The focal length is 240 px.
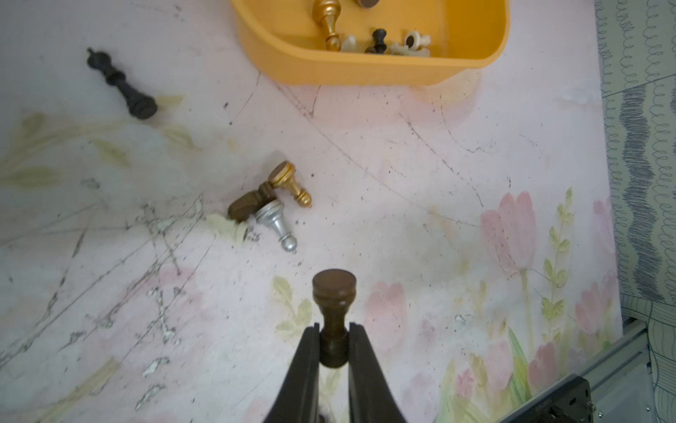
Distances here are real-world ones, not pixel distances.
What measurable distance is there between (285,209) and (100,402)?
0.176 metres

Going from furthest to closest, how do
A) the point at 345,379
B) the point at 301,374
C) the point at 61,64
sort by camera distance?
the point at 345,379 > the point at 61,64 > the point at 301,374

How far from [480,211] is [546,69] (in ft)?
0.763

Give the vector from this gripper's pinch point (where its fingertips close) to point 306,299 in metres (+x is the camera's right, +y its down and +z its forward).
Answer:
(-0.025, 0.028, 0.118)

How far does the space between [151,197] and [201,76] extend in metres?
0.095

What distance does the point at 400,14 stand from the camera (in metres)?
0.248

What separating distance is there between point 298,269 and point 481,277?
22.7cm

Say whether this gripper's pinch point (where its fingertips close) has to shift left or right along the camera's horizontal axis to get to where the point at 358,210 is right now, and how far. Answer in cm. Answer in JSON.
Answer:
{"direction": "right", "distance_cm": 2.4}

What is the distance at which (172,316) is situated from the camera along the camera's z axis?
0.581ft

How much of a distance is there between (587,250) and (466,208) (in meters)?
0.259

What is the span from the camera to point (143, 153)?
6.78 inches

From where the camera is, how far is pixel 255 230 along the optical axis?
19.9 cm

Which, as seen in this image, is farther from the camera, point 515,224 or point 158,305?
point 515,224

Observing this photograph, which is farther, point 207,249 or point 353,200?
point 353,200

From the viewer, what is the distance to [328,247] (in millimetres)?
221

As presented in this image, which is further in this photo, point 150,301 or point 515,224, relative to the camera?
point 515,224

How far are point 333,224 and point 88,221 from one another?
178 millimetres

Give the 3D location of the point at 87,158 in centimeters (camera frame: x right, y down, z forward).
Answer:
(-16.8, -3.1, 16.1)

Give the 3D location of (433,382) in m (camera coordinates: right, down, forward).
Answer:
(0.110, 0.181, 0.261)

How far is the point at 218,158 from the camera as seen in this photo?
18.9 cm

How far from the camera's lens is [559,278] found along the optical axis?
342 mm

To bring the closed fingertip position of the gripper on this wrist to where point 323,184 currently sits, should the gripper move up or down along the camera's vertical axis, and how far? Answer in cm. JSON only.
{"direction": "up", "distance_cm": 7.0}

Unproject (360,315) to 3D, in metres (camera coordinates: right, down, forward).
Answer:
(0.026, 0.099, 0.232)

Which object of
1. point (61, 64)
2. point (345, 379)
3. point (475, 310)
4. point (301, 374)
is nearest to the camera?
point (301, 374)

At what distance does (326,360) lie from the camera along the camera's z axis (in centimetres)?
8.8

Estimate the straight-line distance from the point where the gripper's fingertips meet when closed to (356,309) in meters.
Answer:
0.143

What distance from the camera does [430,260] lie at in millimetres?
262
